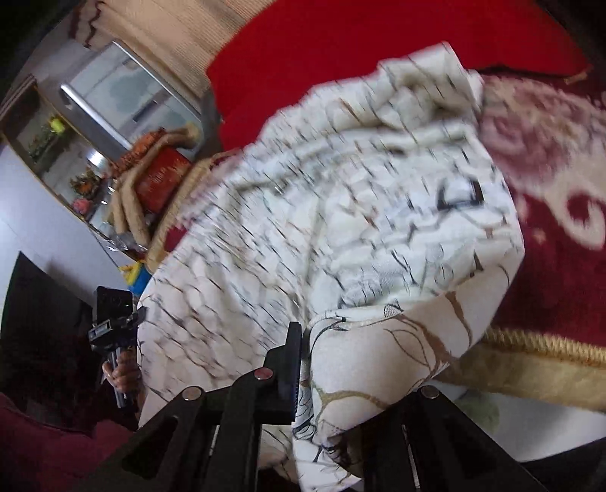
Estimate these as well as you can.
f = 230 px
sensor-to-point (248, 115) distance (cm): 69.0
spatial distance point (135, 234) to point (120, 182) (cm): 23.8
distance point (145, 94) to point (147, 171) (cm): 78.8
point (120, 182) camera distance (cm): 69.3
